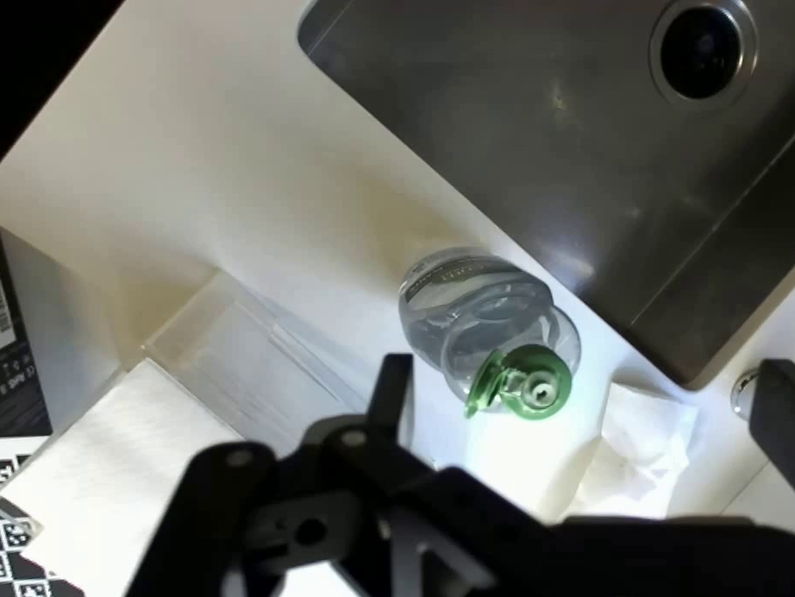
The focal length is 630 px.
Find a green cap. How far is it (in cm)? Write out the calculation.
Location: (522, 376)
Opposite edges: (473, 380), (571, 384)
Apparent size = √((571 - 473)² + (384 - 380)²) = 98 px
Actual size ≈ 3.9 cm
Depth = focal length · actual size / apparent size = 630 · 3.9 / 98 = 25.1 cm
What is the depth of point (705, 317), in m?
0.599
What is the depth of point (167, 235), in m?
0.422
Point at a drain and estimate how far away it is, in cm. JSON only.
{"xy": [703, 41], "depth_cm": 64.3}
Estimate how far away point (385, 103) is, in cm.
59.1
